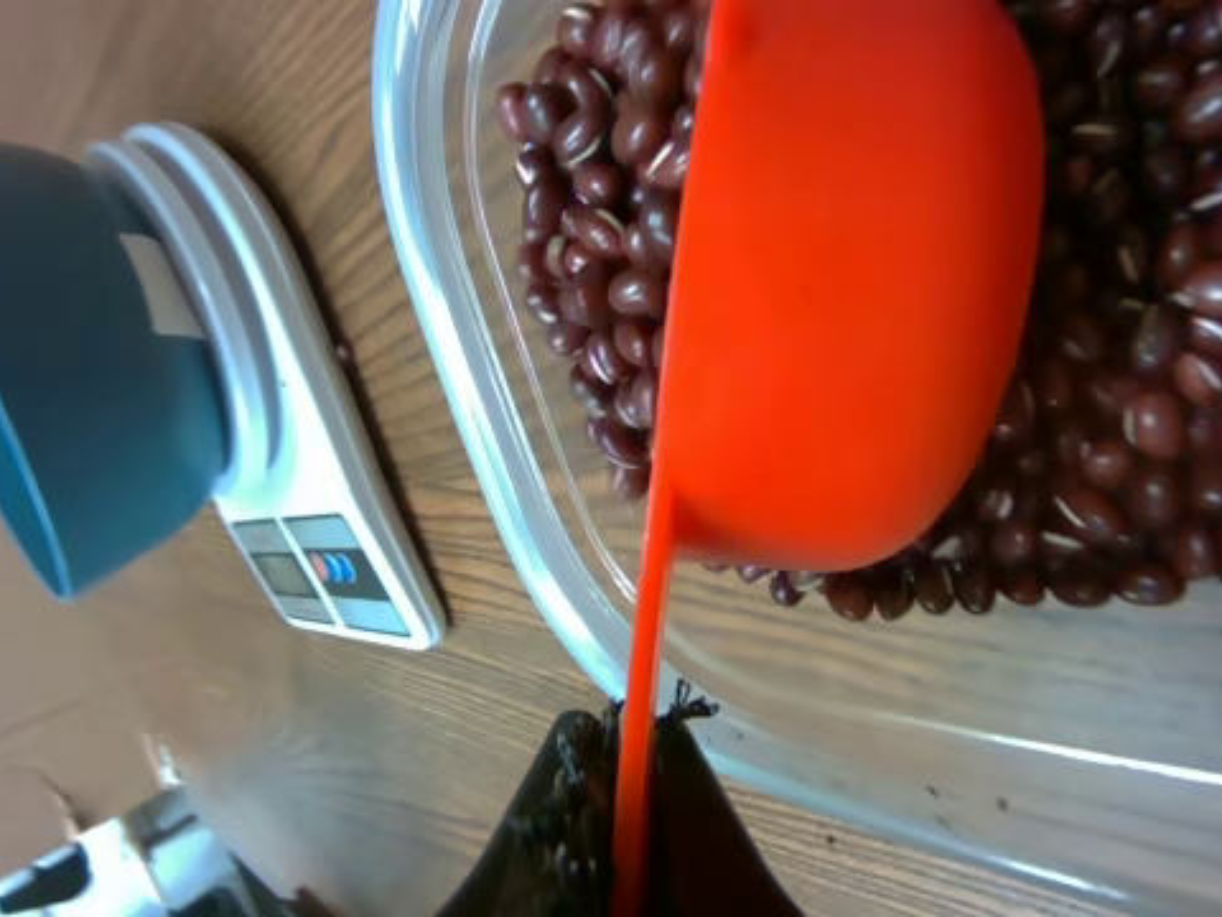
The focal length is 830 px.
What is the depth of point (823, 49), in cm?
7.9
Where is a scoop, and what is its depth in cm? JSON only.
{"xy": [866, 161], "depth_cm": 7.9}
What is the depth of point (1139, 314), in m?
0.10
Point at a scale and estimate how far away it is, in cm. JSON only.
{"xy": [301, 492], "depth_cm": 31.8}
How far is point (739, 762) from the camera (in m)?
0.23
